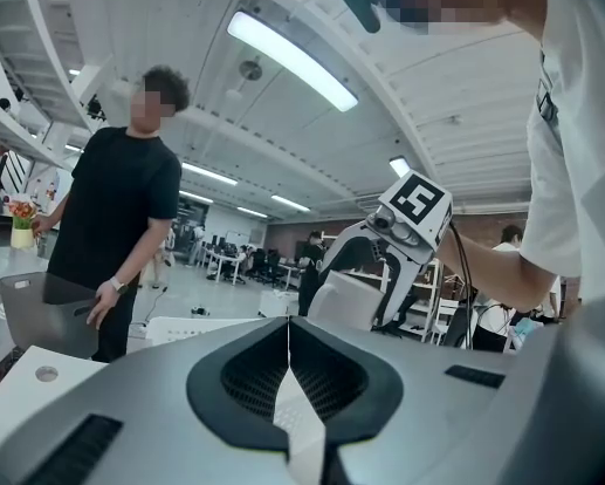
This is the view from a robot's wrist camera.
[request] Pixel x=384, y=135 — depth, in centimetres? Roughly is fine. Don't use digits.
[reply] Two hundred fourteen centimetres
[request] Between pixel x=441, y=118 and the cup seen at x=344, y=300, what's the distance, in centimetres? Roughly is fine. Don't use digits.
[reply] Two hundred sixty-three centimetres
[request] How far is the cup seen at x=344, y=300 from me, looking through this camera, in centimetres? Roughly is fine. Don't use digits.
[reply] Twenty-two centimetres
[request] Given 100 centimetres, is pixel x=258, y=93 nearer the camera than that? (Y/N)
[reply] N
